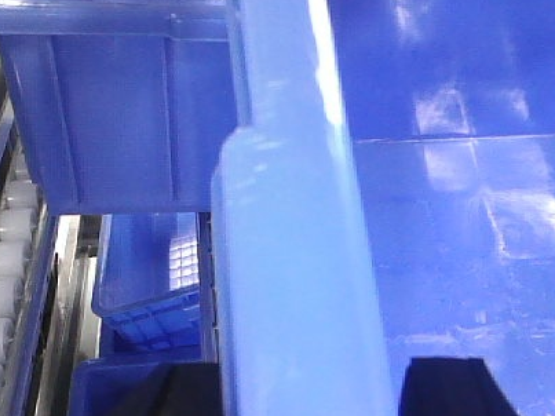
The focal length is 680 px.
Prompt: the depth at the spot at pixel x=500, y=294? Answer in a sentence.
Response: Relative to the camera, the spot at pixel x=500, y=294 sits at a depth of 29.5 cm.

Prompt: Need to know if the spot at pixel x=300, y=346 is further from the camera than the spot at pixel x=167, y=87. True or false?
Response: false

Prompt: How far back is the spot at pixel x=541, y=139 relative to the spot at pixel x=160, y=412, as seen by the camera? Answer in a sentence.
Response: The front-to-back separation from the spot at pixel x=160, y=412 back to the spot at pixel x=541, y=139 is 24.2 cm.

